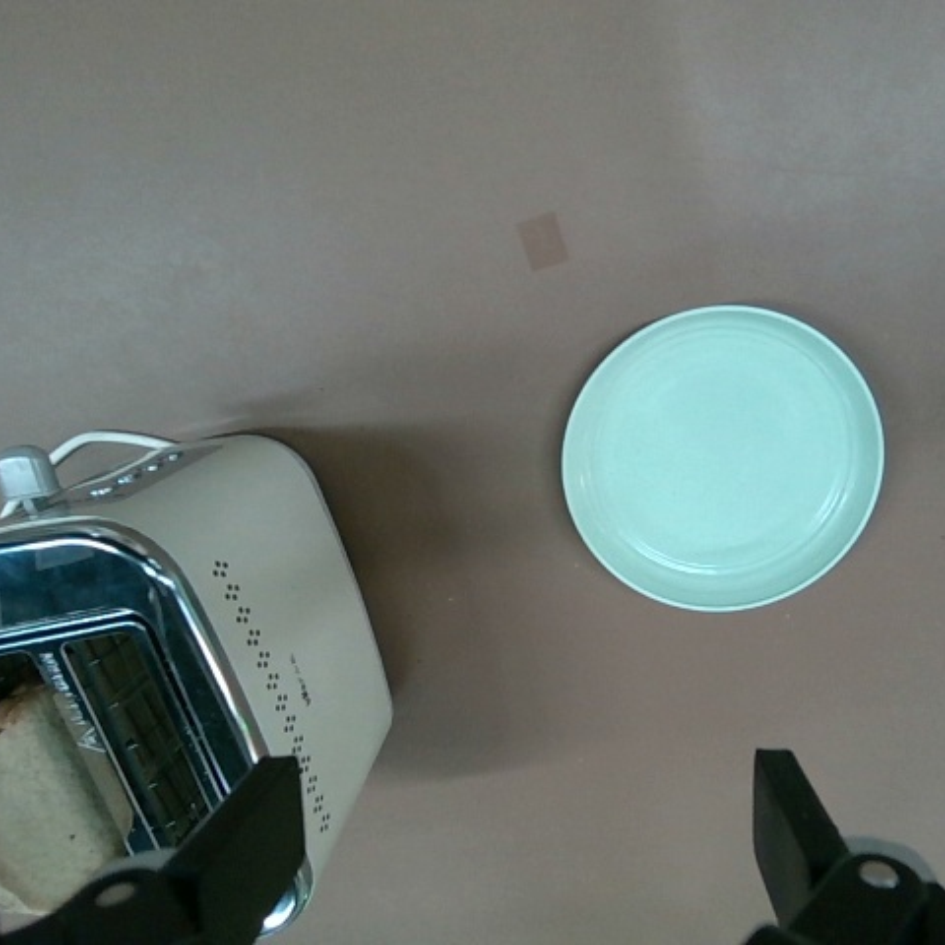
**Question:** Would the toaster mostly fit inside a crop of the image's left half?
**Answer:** yes

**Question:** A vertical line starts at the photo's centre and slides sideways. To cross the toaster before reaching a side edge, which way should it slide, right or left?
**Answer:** left

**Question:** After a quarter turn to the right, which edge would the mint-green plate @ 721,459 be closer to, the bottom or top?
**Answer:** bottom

